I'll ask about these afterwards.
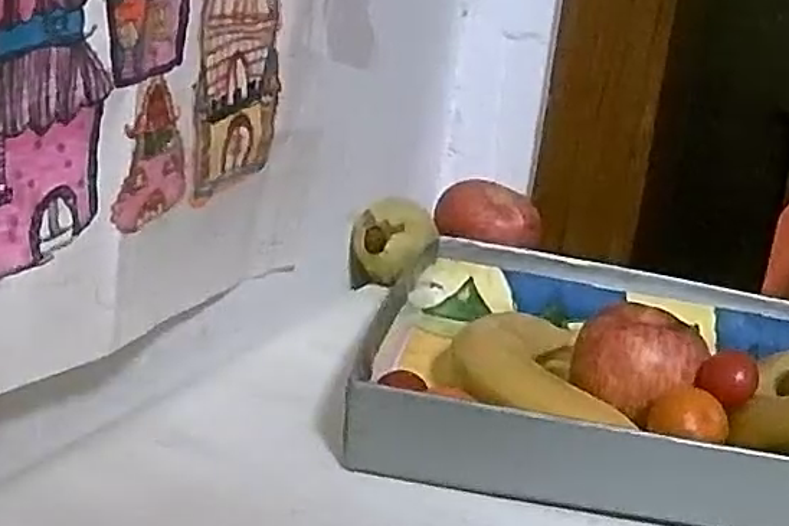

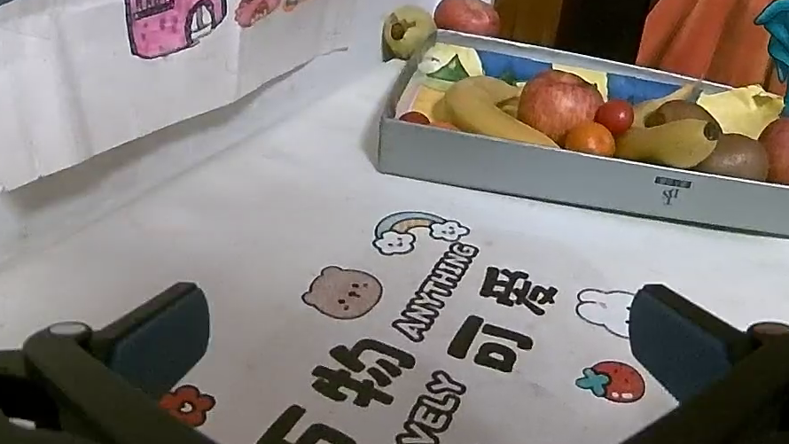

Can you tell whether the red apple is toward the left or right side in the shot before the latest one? right
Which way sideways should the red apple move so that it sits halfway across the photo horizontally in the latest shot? left
